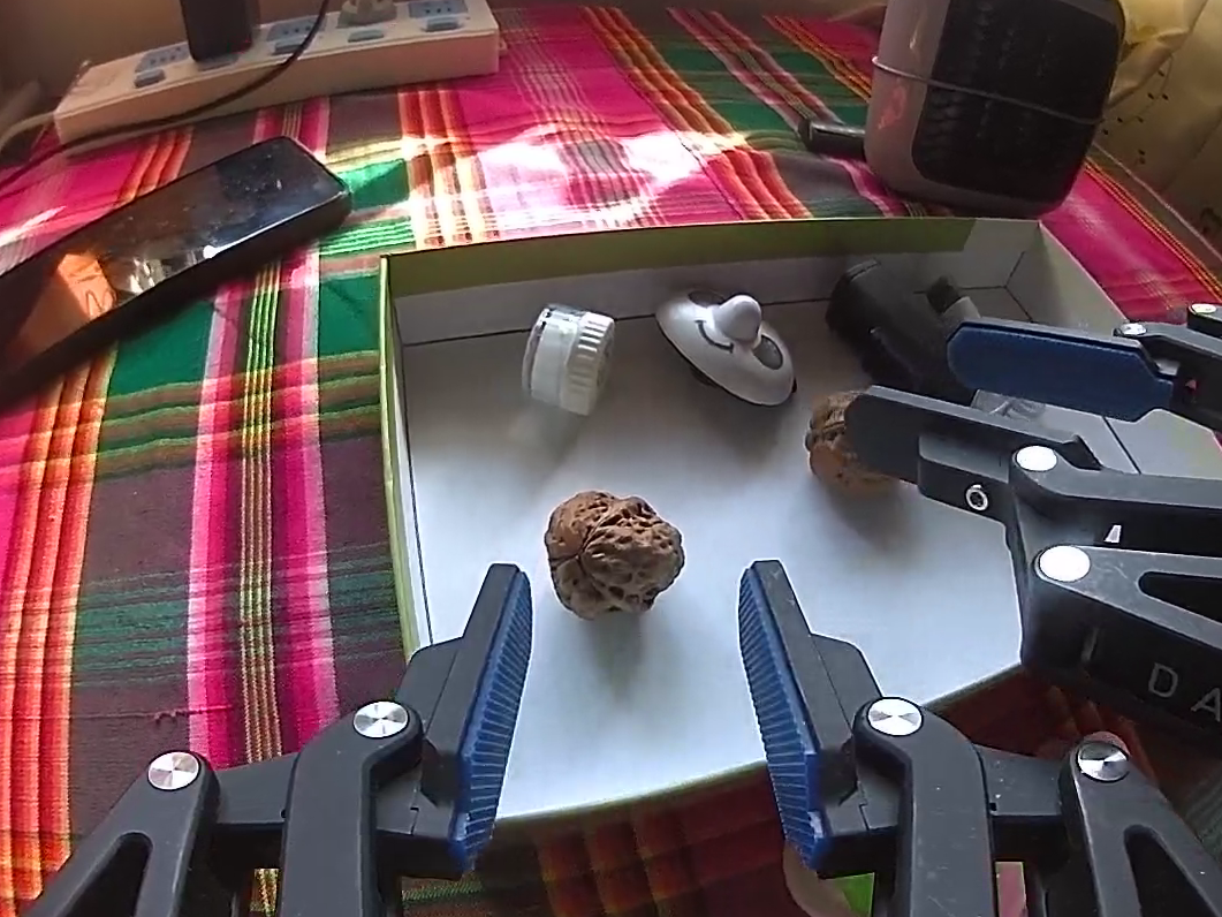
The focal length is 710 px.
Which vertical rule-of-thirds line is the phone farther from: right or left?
right
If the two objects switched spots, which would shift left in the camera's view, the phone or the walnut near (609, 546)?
the walnut
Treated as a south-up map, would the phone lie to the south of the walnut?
yes
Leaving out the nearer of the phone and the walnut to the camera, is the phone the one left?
yes
